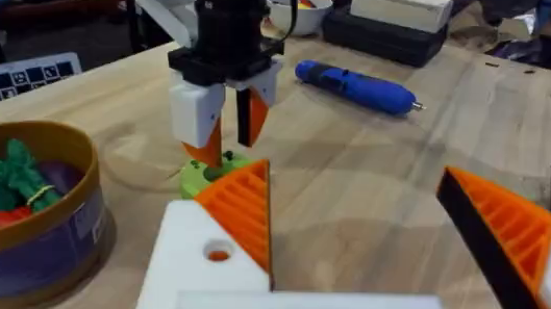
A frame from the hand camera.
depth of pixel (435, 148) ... 53 centimeters
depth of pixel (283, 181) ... 45 centimeters
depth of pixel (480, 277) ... 35 centimeters
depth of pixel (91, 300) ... 30 centimeters
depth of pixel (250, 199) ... 16 centimeters
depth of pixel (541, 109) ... 65 centimeters
